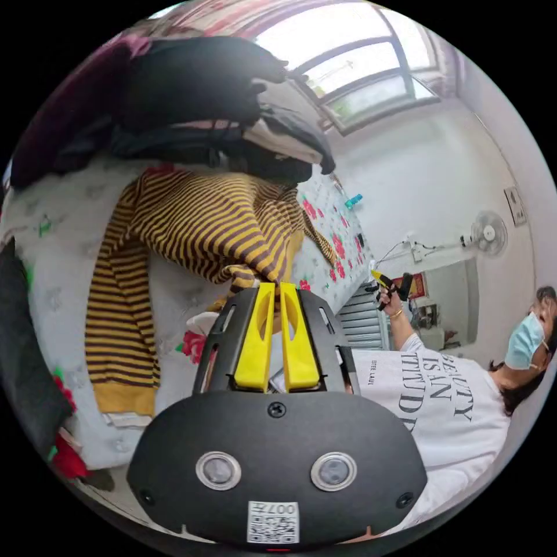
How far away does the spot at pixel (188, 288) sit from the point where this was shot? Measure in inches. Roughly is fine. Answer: Close to 11 in.
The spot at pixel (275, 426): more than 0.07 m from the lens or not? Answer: no
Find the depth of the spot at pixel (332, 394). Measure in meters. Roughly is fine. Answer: Roughly 0.05 m from the viewpoint.
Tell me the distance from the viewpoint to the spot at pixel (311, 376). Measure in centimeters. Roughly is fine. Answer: Depth: 6 cm.
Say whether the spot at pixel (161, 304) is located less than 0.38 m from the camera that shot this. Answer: yes
